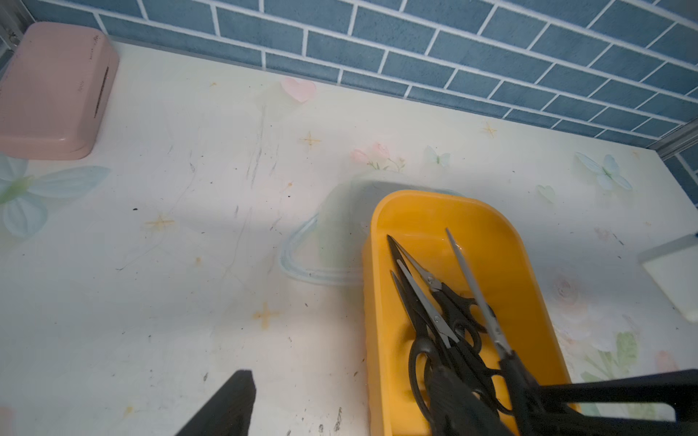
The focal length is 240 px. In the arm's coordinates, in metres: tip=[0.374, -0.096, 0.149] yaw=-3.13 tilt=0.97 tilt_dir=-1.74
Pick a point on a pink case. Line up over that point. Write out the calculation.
Pink case: at (56, 82)
Spot straight below the gripper: (302, 366)
Gap right in the image ≈ -0.275 m
Gap up in the image ≈ 0.247 m
Image right, in the arm's axes = (cos(yaw), sin(yaw)) = (cos(-3.13), sin(-3.13)) = (-1.000, -0.012)
Image up, in the arm's axes = (-sin(yaw), cos(yaw)) = (0.012, -1.000)
Move = gap right · image right + gap up · image up = -0.275 · (-1.000, -0.012) + 0.247 · (0.012, -1.000) = (0.278, -0.244) m
New position = tip + move = (0.374, -0.096) + (0.278, -0.244) = (0.652, -0.340) m
Distance to move = √(0.278² + (-0.244)²) = 0.370 m
Lined up before the move (within 0.02 m)? 0.370 ≥ 0.02, so no
